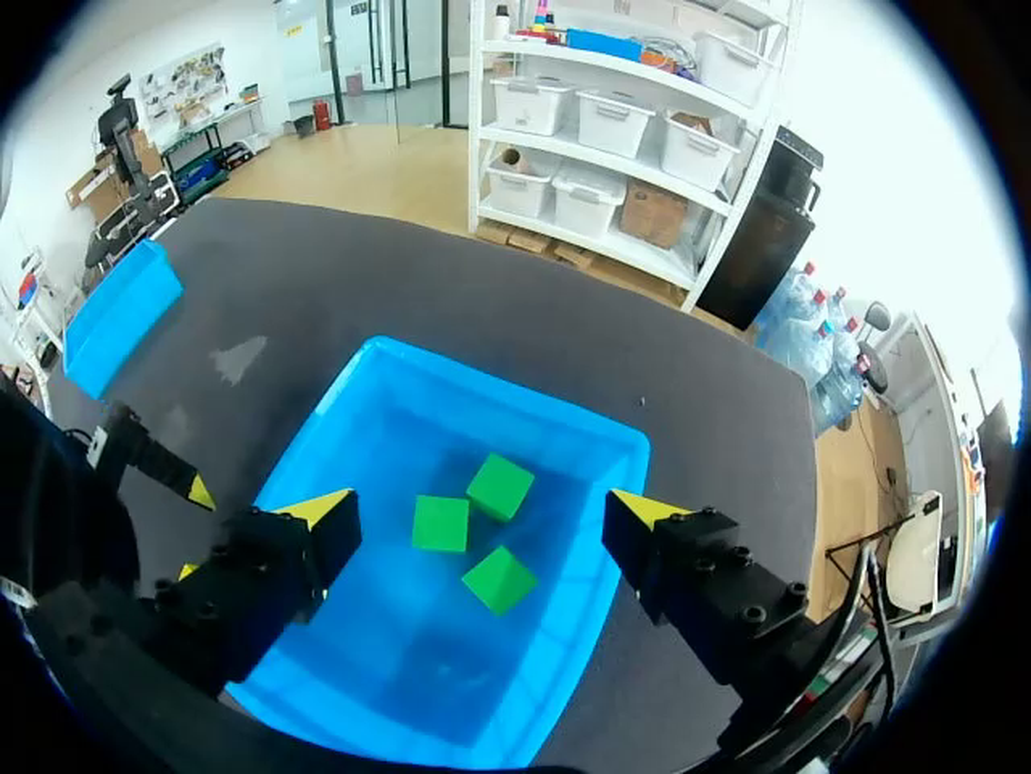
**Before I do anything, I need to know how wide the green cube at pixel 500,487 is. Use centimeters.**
2.9

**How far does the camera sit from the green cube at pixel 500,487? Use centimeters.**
18.3

